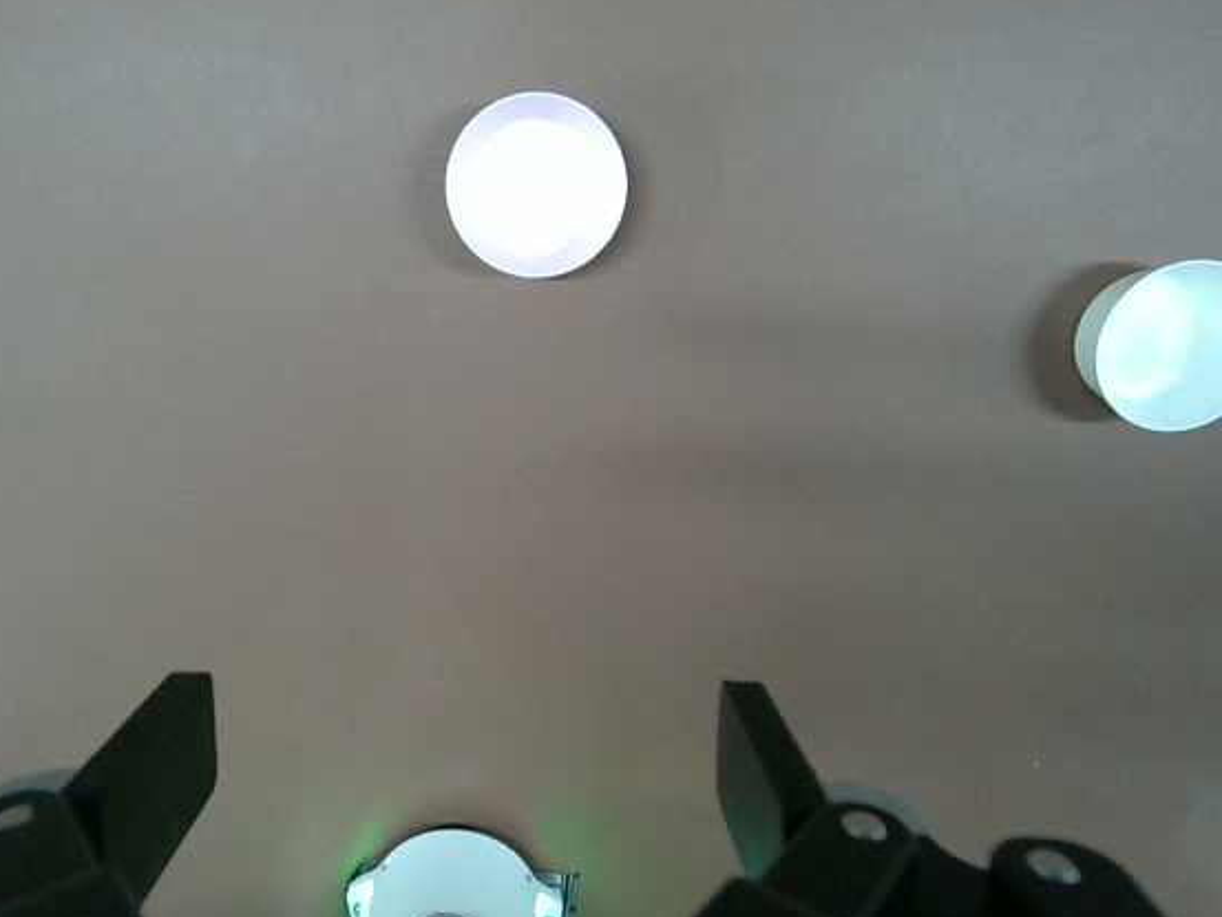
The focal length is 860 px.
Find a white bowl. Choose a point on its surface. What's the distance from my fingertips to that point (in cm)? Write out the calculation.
Where the fingertips would meet: pixel (468, 731), depth ≈ 16.4 cm
White bowl: pixel (538, 171), depth ≈ 60.0 cm
Ahead = object depth - fingertip depth = 60.0 - 16.4 = 43.6 cm
Right of the fingertips ≈ 2.2 cm
Down from the fingertips ≈ -22.8 cm
Distance = √(ahead² + right² + down²) = √(43.6² + 2.2² + (-22.8)²) = 49.3 cm
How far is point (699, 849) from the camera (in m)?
0.730
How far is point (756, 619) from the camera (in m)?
0.675
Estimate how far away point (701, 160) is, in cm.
60.1
